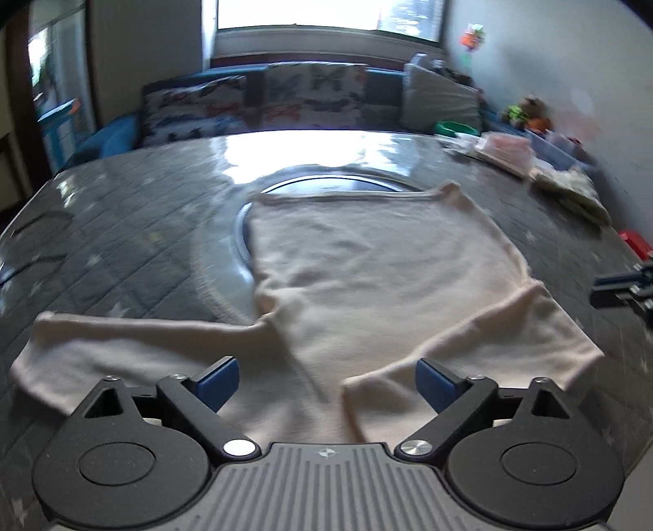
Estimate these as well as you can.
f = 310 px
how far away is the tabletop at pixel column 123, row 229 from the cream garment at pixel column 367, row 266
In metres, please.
0.284 m
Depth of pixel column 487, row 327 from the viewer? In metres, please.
0.211 m
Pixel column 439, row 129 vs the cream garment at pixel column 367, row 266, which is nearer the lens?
the cream garment at pixel column 367, row 266
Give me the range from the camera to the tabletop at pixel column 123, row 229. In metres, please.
0.294 m
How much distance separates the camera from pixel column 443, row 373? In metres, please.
0.111 m
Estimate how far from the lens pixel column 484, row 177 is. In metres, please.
0.467 m
